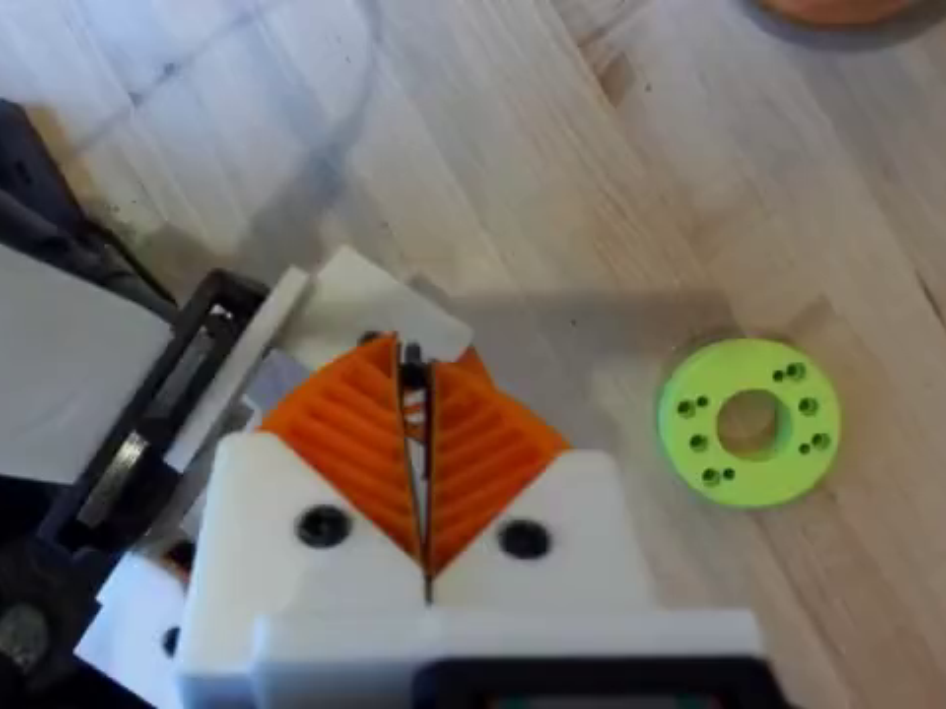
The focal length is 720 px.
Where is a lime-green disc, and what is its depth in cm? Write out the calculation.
Location: (749, 422)
Opposite edges: (659, 423), (840, 423)
Size in the image = 840 − 659 = 181 px
Real size ≈ 9.0 cm
Distance from the camera = focal length × real size ÷ size in the image = 720 × 9.0 ÷ 181 = 35.8 cm
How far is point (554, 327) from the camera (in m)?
0.398
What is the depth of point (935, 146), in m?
0.373
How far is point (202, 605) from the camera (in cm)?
12.2
